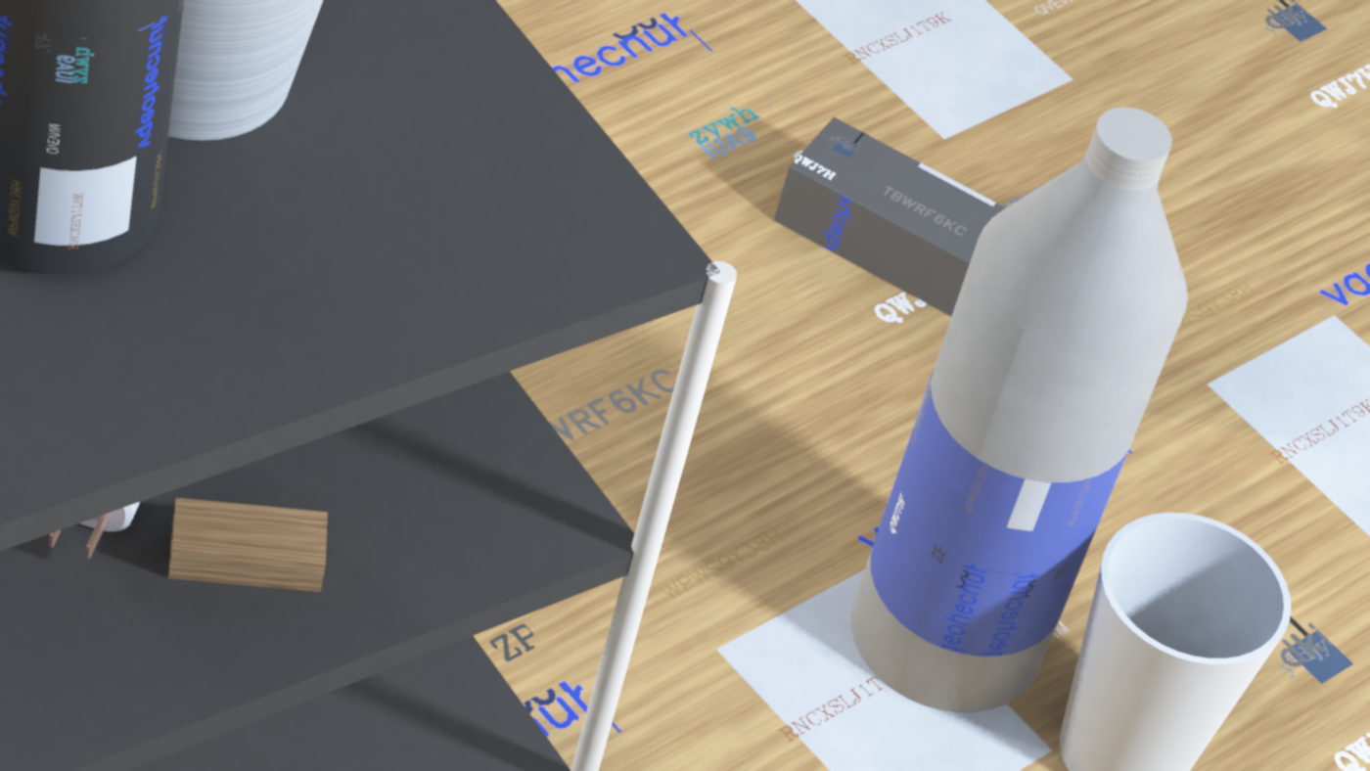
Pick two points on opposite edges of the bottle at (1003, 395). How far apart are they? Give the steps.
True span ~ 8.6 cm
Endpoints: (934, 368), (1129, 446)
Span in the image = sqrt((1129 - 934)**2 + (446 - 368)**2) = 210 px
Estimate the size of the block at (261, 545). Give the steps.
True span ~ 5.1 cm
Endpoints: (171, 537), (325, 551)
Span in the image = sqrt((325 - 171)**2 + (551 - 537)**2) = 155 px
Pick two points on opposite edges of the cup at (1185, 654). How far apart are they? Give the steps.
True span ~ 7.4 cm
Endpoints: (1085, 631), (1257, 672)
Span in the image = sqrt((1257 - 1085)**2 + (672 - 631)**2) = 177 px
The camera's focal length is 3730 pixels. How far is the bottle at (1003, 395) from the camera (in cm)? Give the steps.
Distance from the camera = focal length * true span / span in the image = 3730 * 8.6 / 210 = 152.8 cm
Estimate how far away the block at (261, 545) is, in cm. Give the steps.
Distance from the camera = focal length * true span / span in the image = 3730 * 5.1 / 155 = 122.7 cm
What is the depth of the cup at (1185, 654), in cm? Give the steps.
Distance from the camera = focal length * true span / span in the image = 3730 * 7.4 / 177 = 155.9 cm
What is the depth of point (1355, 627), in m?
1.72
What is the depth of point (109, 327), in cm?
112.5
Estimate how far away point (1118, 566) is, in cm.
158.7
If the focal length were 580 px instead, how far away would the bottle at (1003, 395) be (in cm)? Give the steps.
Distance from the camera = focal length * true span / span in the image = 580 * 8.6 / 210 = 23.8 cm
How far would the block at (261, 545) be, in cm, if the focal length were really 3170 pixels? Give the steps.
Distance from the camera = focal length * true span / span in the image = 3170 * 5.1 / 155 = 104.3 cm
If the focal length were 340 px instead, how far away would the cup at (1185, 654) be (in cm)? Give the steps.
Distance from the camera = focal length * true span / span in the image = 340 * 7.4 / 177 = 14.2 cm
